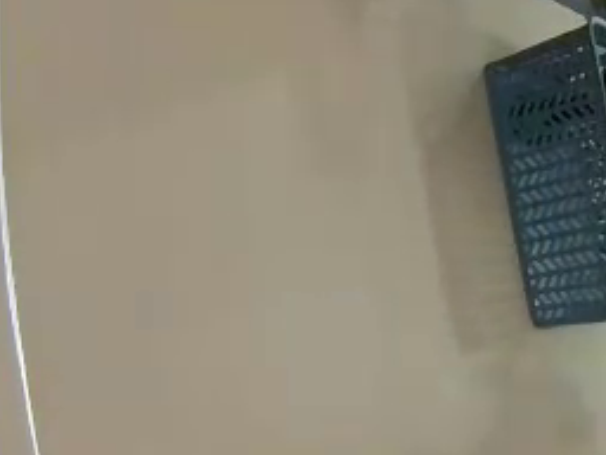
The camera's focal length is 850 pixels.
How far into the scene is the surface at 531,247, counting from the camera?
A. 51.1 cm
B. 82.4 cm
B
closer to camera: the surface at 382,449 or the surface at 517,292?
A. the surface at 382,449
B. the surface at 517,292
A
Camera distance of the surface at 285,84?
A. 40.3 cm
B. 26.3 cm
C. 17.1 cm
D. 61.8 cm
D
Say the depth of the surface at 285,370.
A. 56.0 cm
B. 118.1 cm
A
is the surface at 327,252 closer than 130 cm to the camera
A. Yes
B. No
A
depth from camera for the surface at 247,335
A. 112.4 cm
B. 162.0 cm
C. 78.0 cm
D. 54.1 cm
D
Taking depth into account, what's the distance between the surface at 285,84 and the surface at 517,292?
A. 17.2 cm
B. 34.3 cm
C. 68.4 cm
D. 136.5 cm
B
